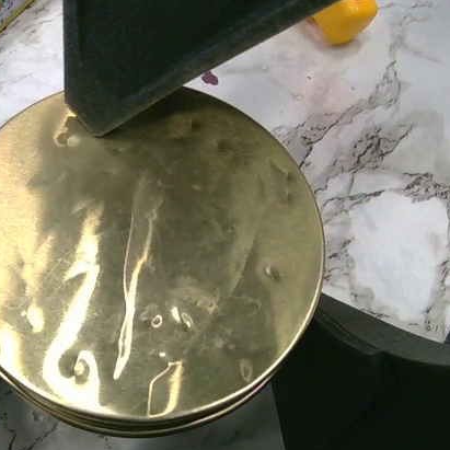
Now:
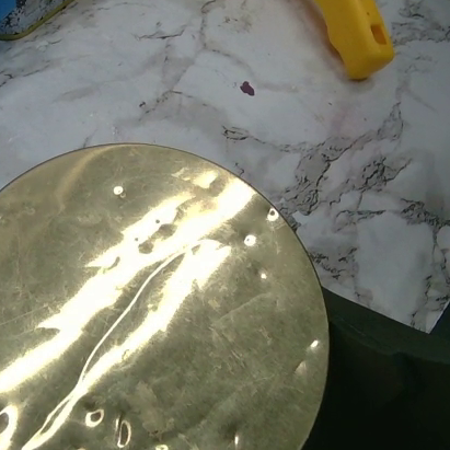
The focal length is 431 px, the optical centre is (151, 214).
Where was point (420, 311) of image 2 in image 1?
[437, 305]
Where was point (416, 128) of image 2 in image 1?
[417, 87]
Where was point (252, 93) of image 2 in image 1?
[215, 82]
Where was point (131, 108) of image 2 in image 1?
hidden
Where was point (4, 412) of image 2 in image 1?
moved
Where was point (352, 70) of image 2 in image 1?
[330, 35]
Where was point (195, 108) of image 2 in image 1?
hidden
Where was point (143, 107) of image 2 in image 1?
hidden
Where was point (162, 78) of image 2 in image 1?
hidden
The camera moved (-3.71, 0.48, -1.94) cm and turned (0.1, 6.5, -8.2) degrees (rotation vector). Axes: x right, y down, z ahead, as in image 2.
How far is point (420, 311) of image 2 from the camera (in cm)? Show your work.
Match in image 1: (437, 305)
Lens distortion: small
Corrected for the turn = (437, 305) rotated by (-0.1, -6.5, 8.2) degrees = (357, 334)
Shift in x = 357 - 420 = -63 px
Pixels from centre = 357 - 151 = 206 px
Depth = (focal length * move right - pixels from centre * move ahead) / shift = (431 * (-3.71) - 206 * (-1.94)) / (-63) = (-1599.01 - (-399.64)) / (-63) = -1199.37 / (-63) = 19.0 cm
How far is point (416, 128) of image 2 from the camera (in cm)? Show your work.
Match in image 1: (417, 87)
Lens distortion: small
Corrected for the turn = (417, 87) rotated by (-0.1, -6.5, 8.2) degrees = (368, 129)
Shift in x = 368 - 416 = -48 px
Pixels from centre = 368 - 151 = 217 px
Depth = (focal length * move right - pixels from centre * move ahead) / shift = (431 * (-3.71) - 217 * (-1.94)) / (-48) = (-1599.01 - (-420.98)) / (-48) = -1178.03 / (-48) = 24.5 cm
